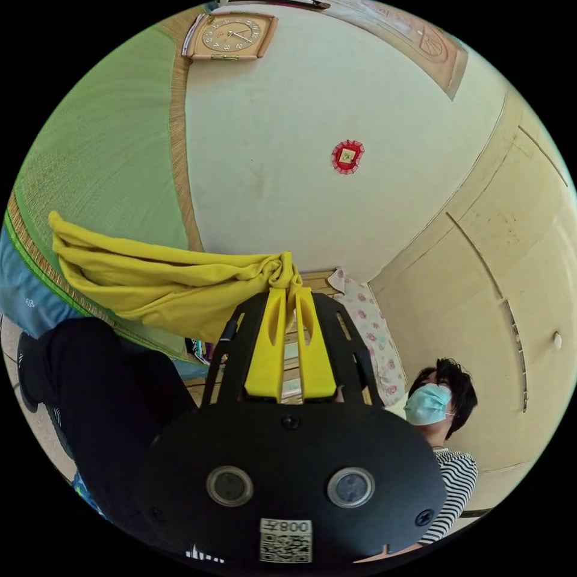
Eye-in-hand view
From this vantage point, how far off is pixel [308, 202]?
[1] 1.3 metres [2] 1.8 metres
[1] 1.3 metres
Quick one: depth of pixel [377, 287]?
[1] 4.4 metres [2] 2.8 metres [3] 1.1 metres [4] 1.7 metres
[2] 2.8 metres
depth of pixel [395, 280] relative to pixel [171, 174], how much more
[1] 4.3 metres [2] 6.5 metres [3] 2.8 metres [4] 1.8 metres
[4] 1.8 metres
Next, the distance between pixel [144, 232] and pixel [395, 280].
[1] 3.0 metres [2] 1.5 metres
[1] 3.0 metres
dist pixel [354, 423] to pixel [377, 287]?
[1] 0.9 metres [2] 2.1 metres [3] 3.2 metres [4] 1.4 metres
[3] 3.2 metres
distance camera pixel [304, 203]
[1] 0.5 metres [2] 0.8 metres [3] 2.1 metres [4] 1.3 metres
[4] 1.3 metres
